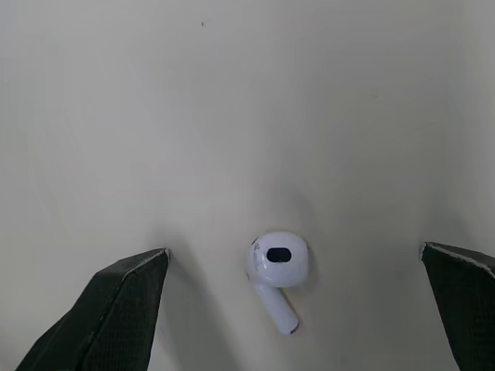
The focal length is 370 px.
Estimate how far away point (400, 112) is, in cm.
9.4
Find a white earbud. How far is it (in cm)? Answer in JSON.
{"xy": [277, 261], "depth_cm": 10.1}
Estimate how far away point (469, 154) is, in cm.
9.7
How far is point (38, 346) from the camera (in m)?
0.061
